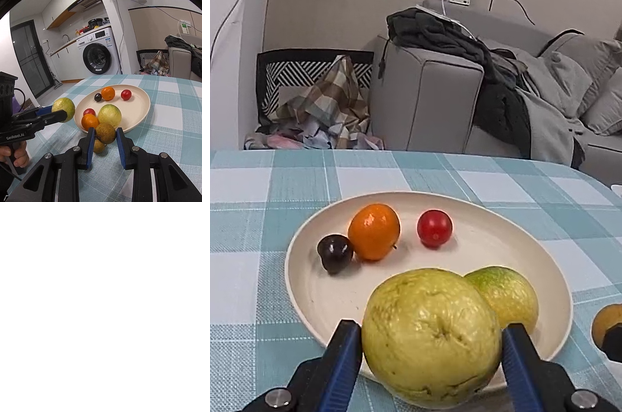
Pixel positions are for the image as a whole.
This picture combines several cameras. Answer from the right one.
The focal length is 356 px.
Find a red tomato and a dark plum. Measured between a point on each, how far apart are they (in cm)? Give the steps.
Red tomato: pixel (434, 228), depth ≈ 28.1 cm
Dark plum: pixel (335, 253), depth ≈ 23.5 cm
Offset across the image ≈ 7.0 cm
Depth offset = 28.1 - 23.5 = 4.6 cm
Straight-line distance = √(offset across the image² + depth offset²) = √(7.0² + 4.6²) = 8.4 cm
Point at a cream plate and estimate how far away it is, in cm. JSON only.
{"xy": [324, 302], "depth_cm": 22.0}
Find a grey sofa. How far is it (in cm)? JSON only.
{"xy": [616, 155], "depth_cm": 123.2}
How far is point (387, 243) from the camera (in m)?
0.25
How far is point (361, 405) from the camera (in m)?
0.17
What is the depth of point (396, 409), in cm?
17.3
